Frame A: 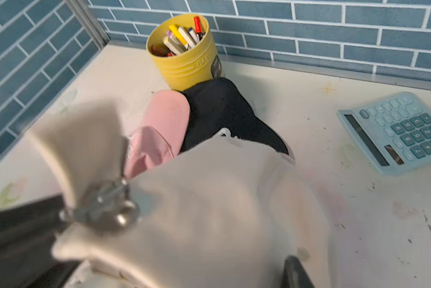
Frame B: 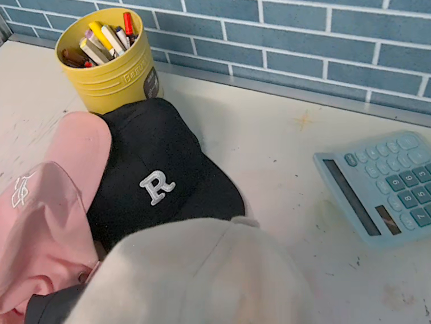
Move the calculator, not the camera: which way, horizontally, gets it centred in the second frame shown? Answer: Left
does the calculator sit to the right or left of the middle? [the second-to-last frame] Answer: Right
